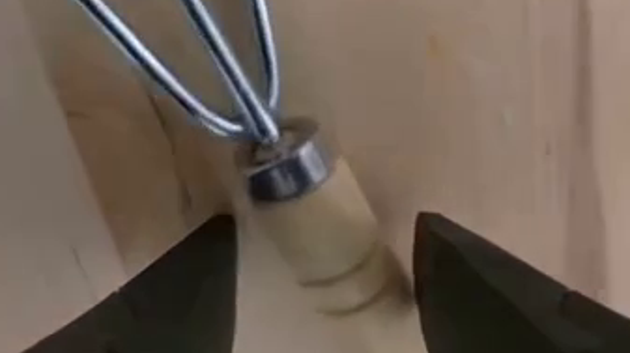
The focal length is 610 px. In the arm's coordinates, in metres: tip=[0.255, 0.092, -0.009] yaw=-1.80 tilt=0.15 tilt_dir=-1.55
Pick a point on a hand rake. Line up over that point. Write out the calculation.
Hand rake: at (242, 122)
Where the gripper would land: (330, 239)
Offset right in the picture ~ -0.015 m
Offset up in the picture ~ 0.022 m
Picture right, in the arm's axes = (cos(yaw), sin(yaw)) = (cos(-1.80), sin(-1.80)) = (-0.227, -0.974)
Picture up, in the arm's axes = (-sin(yaw), cos(yaw)) = (0.974, -0.227)
Move = offset right * picture right + offset up * picture up = -0.015 * (-0.227, -0.974) + 0.022 * (0.974, -0.227) = (0.025, 0.010) m
Target = tip + move = (0.255, 0.092) + (0.025, 0.010) = (0.280, 0.102) m
Length of the move = sqrt(0.025**2 + 0.010**2) = 0.027 m
Already lined up (within 0.02 m)? 0.027 >= 0.02, so no
